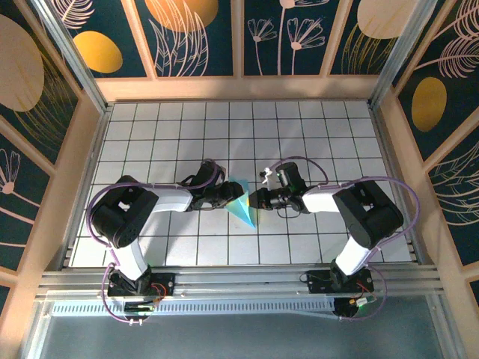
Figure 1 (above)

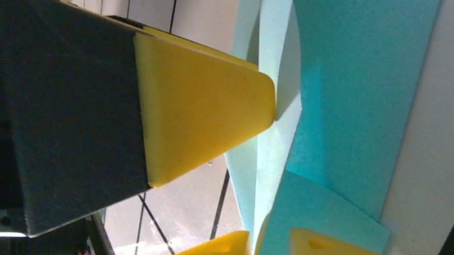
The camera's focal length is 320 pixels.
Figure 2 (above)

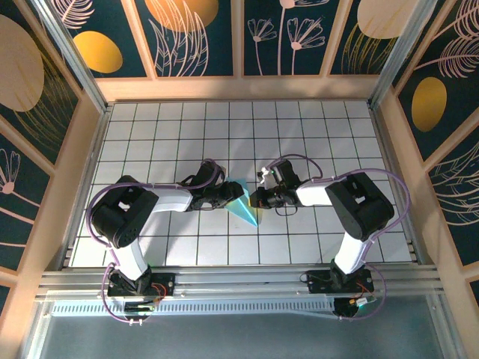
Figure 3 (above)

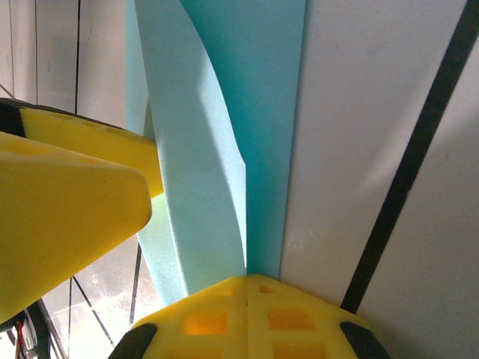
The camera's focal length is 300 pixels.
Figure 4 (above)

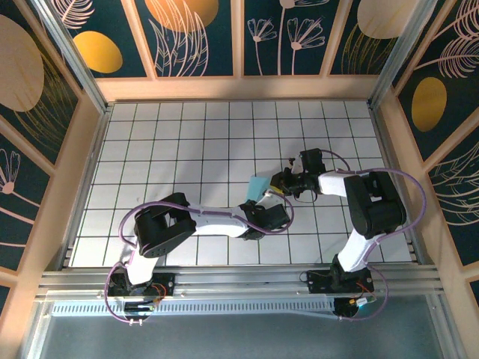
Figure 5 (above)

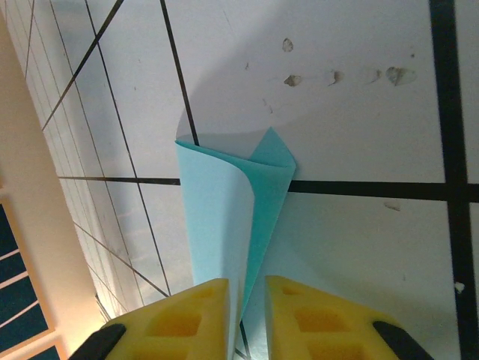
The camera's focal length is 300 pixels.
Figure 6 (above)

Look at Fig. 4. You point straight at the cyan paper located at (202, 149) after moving 1.4cm left and 3.9cm up.
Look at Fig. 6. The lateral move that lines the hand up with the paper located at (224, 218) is 0.8cm left.
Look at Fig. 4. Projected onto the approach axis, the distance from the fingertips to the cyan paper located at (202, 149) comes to 2.4cm.
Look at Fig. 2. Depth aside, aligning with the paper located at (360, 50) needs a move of 3.0cm right and 4.8cm up.
